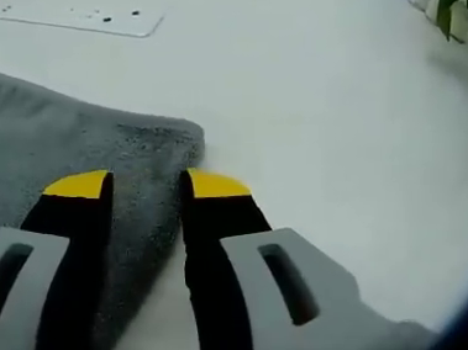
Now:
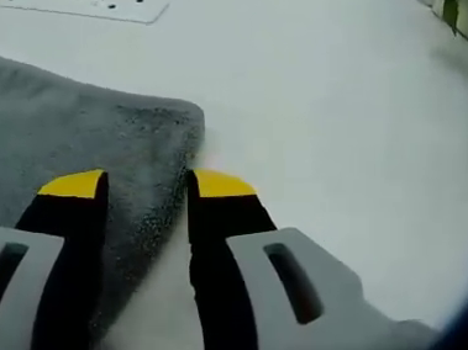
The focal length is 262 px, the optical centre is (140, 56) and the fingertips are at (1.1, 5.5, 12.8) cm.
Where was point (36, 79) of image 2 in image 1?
[34, 96]
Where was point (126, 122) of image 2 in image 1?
[127, 141]
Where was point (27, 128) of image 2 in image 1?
[28, 148]
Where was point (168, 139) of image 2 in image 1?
[169, 158]
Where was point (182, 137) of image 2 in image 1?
[183, 156]
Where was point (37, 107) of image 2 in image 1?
[37, 126]
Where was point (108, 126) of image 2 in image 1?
[109, 146]
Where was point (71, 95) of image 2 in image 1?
[70, 113]
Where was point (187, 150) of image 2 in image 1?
[188, 168]
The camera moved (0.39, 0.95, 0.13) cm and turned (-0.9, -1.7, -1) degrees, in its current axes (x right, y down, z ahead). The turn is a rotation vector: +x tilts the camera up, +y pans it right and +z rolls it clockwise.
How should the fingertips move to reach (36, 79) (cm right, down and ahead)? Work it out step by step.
Match in image 1: (34, 96)
Lens distortion: too large to triangulate
Depth ~ 20.0 cm
Right of the camera ~ -8.5 cm
Down from the camera ~ 1.9 cm
Offset = (right, down, depth) - fingertips = (-8.5, 1.9, 20.0) - (1.1, 5.5, 12.8) = (-9.6, -3.6, 7.2) cm
Would closing now pinch that exact spot? no
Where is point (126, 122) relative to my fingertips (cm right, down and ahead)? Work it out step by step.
Match in image 1: (127, 141)
Lens distortion: too large to triangulate
Depth ~ 15.4 cm
Right of the camera = (x - centre x) * depth / focal length = (126 - 140) * 15.4 / 262 = -0.8 cm
Down from the camera = (y - centre y) * depth / focal length = (122 - 56) * 15.4 / 262 = 3.9 cm
Offset = (right, down, depth) - fingertips = (-0.8, 3.9, 15.4) - (1.1, 5.5, 12.8) = (-1.9, -1.6, 2.6) cm
Would closing now pinch that exact spot? no
